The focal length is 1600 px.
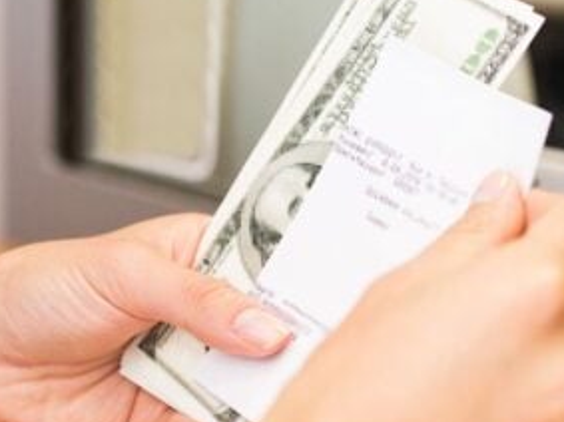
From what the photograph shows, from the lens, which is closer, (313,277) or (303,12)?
(313,277)

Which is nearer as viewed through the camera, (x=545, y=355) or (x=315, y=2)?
(x=545, y=355)

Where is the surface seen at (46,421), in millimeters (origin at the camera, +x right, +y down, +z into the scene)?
(-95, 86, 662)

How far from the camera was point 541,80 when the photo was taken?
1.00m

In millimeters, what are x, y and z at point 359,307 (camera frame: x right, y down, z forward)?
(24, 29, 487)

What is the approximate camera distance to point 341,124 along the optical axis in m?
0.60

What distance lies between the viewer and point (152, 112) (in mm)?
1141

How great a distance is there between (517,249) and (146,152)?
26.9 inches

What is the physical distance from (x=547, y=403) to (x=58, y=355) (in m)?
0.26

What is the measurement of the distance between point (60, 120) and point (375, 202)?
619 millimetres

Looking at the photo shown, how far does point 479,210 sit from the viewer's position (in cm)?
52

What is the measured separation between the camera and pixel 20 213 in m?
1.19

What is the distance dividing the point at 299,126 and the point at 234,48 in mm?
474

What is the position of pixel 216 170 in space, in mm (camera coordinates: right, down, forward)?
(-42, -27, 1062)

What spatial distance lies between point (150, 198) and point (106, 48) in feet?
0.50

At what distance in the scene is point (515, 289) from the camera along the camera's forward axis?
454mm

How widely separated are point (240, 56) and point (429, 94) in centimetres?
52

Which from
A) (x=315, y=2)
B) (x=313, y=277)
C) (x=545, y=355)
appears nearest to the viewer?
(x=545, y=355)

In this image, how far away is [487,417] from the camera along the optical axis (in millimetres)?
447

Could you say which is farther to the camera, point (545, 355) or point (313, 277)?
point (313, 277)

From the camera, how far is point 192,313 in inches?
23.1

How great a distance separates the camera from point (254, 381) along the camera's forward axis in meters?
0.59

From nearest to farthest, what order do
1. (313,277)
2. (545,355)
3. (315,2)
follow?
(545,355) → (313,277) → (315,2)
